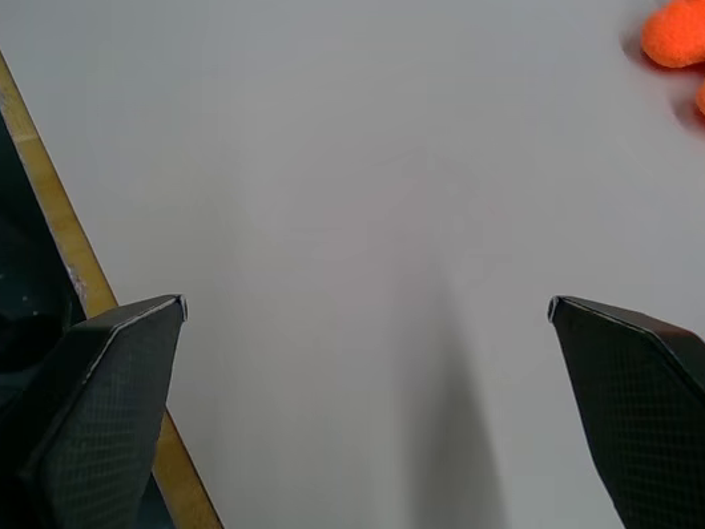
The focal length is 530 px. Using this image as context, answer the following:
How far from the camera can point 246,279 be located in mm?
148

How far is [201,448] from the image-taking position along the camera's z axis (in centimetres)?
12.3

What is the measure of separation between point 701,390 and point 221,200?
13.4 centimetres

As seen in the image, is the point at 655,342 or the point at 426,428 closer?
the point at 655,342

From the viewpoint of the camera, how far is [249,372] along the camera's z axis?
133 mm

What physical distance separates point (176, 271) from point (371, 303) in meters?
0.06

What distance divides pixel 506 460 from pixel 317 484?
45 millimetres

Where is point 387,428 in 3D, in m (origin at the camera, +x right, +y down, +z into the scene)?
(0.009, 0.040, 0.127)

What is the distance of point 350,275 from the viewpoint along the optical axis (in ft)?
0.49

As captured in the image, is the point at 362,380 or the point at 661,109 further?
the point at 661,109

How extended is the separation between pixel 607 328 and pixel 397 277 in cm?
7.3

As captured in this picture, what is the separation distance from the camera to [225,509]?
0.12m

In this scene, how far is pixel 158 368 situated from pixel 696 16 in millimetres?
222

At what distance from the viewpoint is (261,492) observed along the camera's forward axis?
0.12 metres

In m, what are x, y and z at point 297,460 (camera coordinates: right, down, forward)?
(-0.013, 0.047, 0.123)

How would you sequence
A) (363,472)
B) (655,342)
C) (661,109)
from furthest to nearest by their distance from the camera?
1. (661,109)
2. (363,472)
3. (655,342)

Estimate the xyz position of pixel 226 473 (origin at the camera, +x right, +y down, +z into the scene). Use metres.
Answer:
(-0.030, 0.049, 0.120)

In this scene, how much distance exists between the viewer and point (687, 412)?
0.209 feet

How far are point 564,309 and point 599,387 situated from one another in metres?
0.02

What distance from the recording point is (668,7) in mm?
206

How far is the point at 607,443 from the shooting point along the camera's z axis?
8.2 centimetres

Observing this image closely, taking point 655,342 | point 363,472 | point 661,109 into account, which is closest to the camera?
point 655,342

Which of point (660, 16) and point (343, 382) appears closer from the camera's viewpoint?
point (343, 382)
